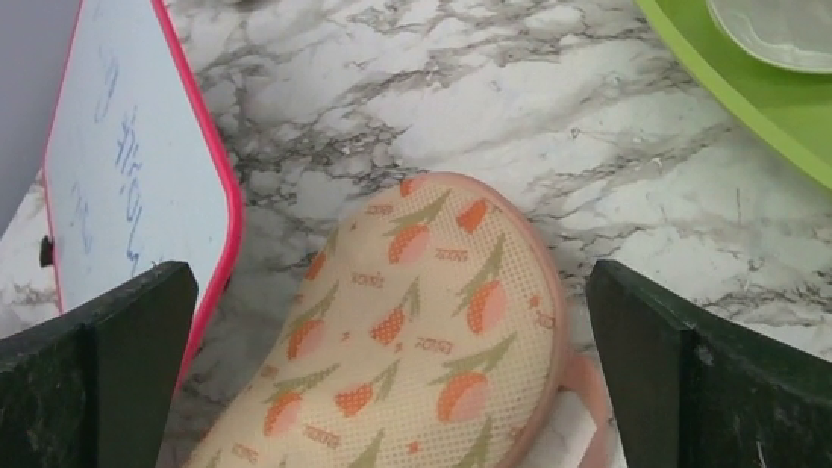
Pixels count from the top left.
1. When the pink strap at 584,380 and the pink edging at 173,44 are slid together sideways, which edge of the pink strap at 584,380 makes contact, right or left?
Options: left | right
left
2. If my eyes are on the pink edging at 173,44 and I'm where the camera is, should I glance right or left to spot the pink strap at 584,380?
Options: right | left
right
